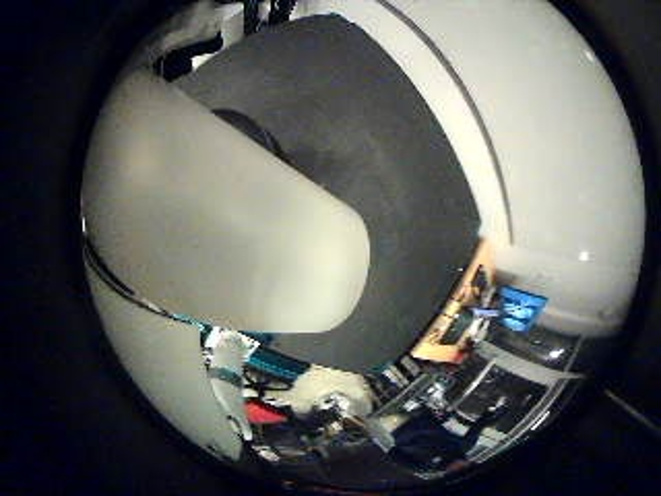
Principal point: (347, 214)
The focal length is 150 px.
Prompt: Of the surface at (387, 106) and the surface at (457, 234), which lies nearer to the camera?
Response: surface at (387, 106)

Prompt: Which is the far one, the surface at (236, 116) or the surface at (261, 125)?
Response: surface at (261, 125)

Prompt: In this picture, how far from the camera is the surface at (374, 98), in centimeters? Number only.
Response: 38.9

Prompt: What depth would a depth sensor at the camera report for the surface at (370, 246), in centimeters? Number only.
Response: 39.2

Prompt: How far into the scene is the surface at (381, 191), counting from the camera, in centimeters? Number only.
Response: 40.3

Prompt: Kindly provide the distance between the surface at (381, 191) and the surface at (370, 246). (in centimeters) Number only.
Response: 14.6

